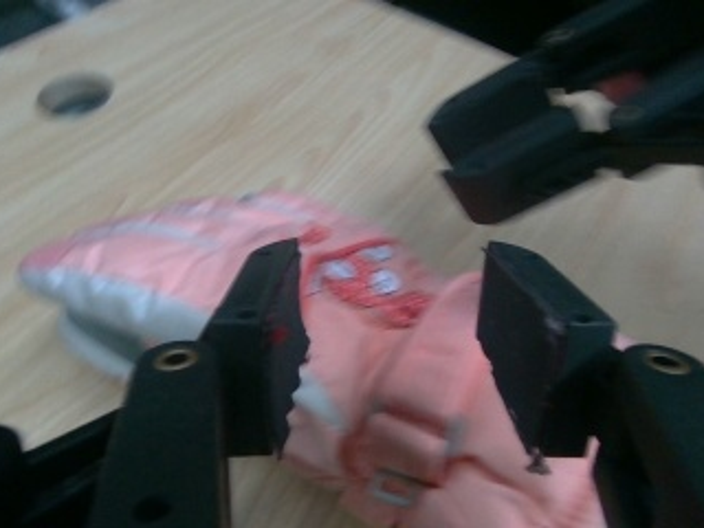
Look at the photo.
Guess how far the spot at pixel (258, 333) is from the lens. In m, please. 0.073 m.
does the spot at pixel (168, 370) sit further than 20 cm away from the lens No.
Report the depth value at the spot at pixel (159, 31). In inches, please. 15.1 in.
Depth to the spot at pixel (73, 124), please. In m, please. 0.313 m.
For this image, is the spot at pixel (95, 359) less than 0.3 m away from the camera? Yes.
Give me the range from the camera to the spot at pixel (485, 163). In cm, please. 13.6 cm.
